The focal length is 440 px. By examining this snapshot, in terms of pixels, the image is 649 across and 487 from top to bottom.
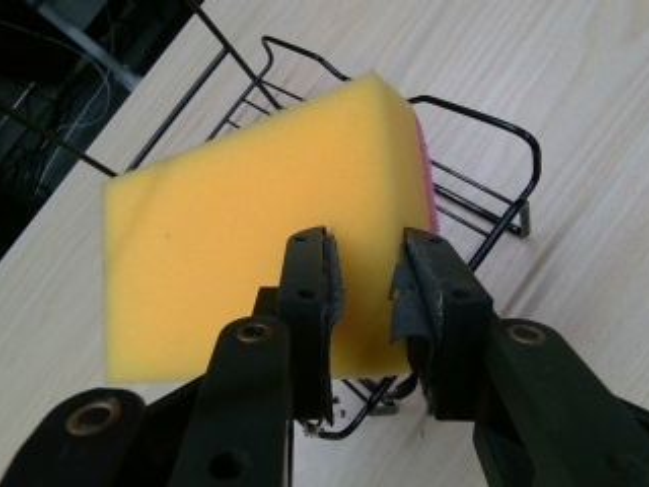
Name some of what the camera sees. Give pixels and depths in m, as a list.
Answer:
- basket [475,161]: 0.238 m
- yellow sponge [252,222]: 0.117 m

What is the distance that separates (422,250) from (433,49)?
0.750 feet

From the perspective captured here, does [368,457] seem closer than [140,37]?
Yes

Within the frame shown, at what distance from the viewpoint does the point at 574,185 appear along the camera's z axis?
8.27 inches

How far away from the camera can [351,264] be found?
0.10 m

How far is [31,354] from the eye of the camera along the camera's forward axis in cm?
35.0

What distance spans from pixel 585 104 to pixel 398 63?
4.52 inches

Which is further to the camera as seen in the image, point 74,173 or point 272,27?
point 74,173

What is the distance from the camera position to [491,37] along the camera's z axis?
26.1 centimetres

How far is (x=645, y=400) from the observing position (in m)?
0.17

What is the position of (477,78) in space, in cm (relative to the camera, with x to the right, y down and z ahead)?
(8.9, -9.6, 25.5)

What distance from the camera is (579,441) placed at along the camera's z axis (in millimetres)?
49

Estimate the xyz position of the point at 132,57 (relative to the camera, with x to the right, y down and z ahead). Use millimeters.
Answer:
(-760, -736, 1741)

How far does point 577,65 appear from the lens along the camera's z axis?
0.23m

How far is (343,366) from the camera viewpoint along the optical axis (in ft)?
0.33

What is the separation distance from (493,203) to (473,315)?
0.17 metres

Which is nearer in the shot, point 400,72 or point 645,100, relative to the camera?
point 645,100

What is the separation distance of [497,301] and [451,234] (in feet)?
0.14
